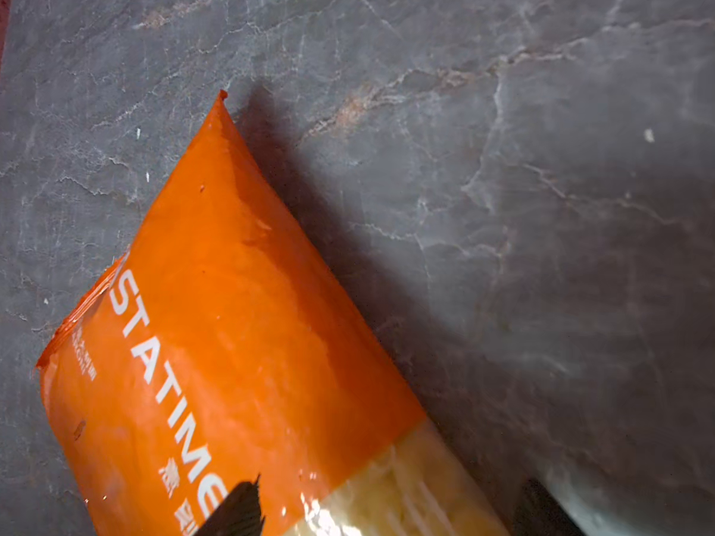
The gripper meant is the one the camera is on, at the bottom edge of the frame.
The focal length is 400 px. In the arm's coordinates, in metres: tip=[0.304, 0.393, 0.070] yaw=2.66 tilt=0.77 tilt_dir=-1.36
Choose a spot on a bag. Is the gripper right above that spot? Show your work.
Bag: pixel (213, 328)
Going straight down, the gripper lands at: (416, 478)
Offset right in the picture ≈ -0.068 m
Offset up in the picture ≈ 0.039 m
Picture right, in the arm's axes = (cos(yaw), sin(yaw)) = (cos(2.66), sin(2.66)) = (-0.886, 0.463)
Picture up, in the arm's axes = (-sin(yaw), cos(yaw)) = (-0.463, -0.886)
Move = offset right · picture right + offset up · picture up = -0.068 · (-0.886, 0.463) + 0.039 · (-0.463, -0.886) = (0.042, -0.066) m
Goal = tip + move = (0.304, 0.393) + (0.042, -0.066) = (0.346, 0.327) m
Length of the move = √(0.042² + (-0.066)²) = 0.078 m
Lined up (within 0.02 m)? 0.078 ≥ 0.02, so no
